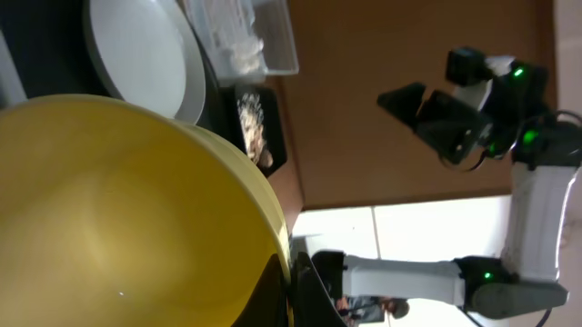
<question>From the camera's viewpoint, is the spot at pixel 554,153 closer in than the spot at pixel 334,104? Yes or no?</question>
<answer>yes</answer>
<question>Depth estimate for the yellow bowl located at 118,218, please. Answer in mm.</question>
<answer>140</answer>
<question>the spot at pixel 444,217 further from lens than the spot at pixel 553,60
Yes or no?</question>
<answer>yes</answer>
